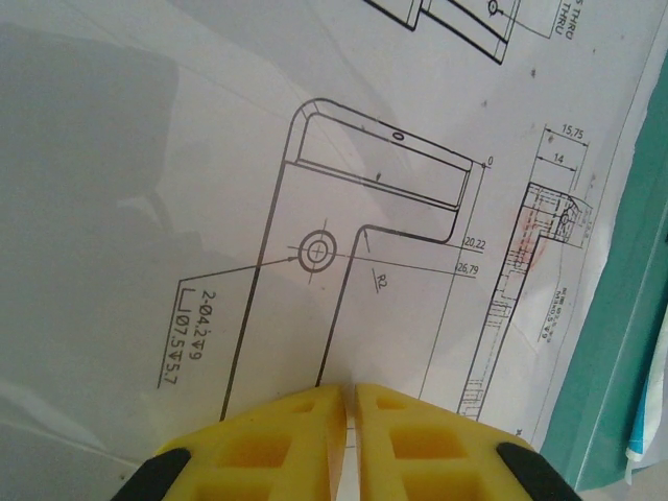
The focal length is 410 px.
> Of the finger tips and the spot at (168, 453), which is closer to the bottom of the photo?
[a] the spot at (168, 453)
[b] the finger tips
[a] the spot at (168, 453)
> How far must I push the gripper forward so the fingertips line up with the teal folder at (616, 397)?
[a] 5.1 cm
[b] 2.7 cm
[a] 5.1 cm
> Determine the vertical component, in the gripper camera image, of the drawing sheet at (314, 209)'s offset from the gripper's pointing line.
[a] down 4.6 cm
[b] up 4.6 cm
[b] up 4.6 cm
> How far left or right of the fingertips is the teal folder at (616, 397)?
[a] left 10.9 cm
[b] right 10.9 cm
[b] right 10.9 cm
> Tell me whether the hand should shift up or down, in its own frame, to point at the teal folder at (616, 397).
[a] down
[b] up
[a] down
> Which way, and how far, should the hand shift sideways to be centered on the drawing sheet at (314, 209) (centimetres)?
left 0.5 cm
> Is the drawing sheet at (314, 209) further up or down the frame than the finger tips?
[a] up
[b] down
[a] up
